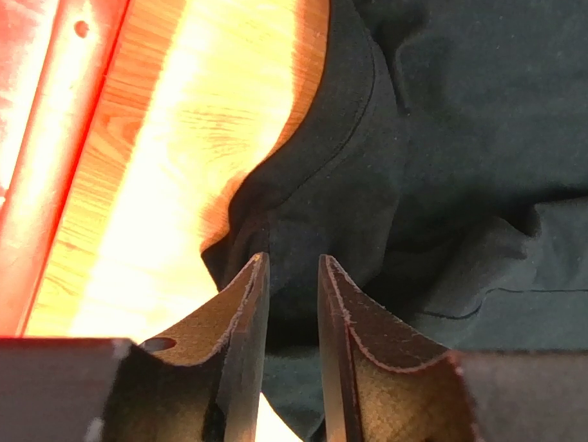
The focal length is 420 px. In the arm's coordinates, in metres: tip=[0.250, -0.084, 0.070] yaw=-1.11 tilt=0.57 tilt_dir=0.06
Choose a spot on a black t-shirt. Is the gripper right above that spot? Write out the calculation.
Black t-shirt: pixel (485, 168)
Spot straight below the gripper: (264, 209)
Gap right in the picture: about 0.126 m
Gap up in the picture: about 0.013 m
Picture right, in the arm's axes = (cos(yaw), sin(yaw)) = (cos(-1.11), sin(-1.11)) = (0.445, -0.896)
Picture up, in the arm's axes = (-sin(yaw), cos(yaw)) = (0.896, 0.445)
Move = gap right * picture right + gap up * picture up = 0.126 * (0.445, -0.896) + 0.013 * (0.896, 0.445) = (0.068, -0.107) m
Goal = tip + move = (0.250, -0.084) + (0.068, -0.107) = (0.318, -0.191) m
Length of the move = sqrt(0.068^2 + (-0.107)^2) = 0.127 m
Lined up (within 0.02 m)? 0.127 >= 0.02, so no
